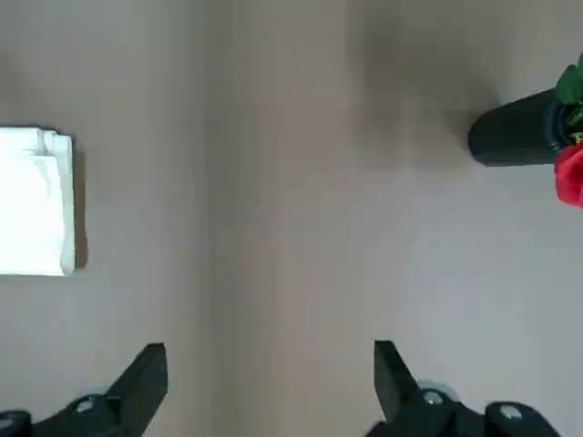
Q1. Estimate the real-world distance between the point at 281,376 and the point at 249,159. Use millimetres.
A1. That's roughly 392 mm.

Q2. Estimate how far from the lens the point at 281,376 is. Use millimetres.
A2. 637 mm.

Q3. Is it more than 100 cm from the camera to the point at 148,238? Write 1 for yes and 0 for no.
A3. 0

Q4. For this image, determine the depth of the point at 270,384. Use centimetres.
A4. 64 cm, roughly.

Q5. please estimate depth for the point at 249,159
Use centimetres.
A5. Roughly 60 cm from the viewpoint.

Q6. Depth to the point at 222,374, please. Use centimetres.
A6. It's about 64 cm away.

